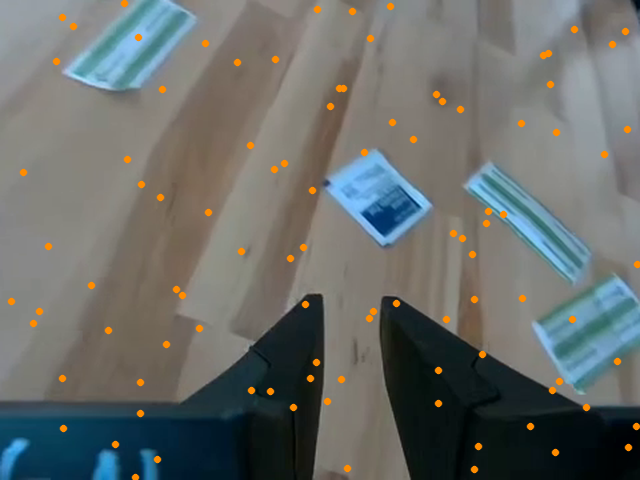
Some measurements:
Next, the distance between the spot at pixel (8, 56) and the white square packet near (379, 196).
20.6cm

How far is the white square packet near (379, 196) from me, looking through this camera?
24.9cm

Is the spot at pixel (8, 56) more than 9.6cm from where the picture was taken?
Yes

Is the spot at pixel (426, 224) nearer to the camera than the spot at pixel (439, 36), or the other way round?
The spot at pixel (426, 224)

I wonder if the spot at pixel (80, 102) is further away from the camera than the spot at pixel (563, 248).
No

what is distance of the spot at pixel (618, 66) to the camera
44.4cm

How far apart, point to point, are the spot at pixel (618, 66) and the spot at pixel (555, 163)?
21.9cm

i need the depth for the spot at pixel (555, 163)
32.1cm

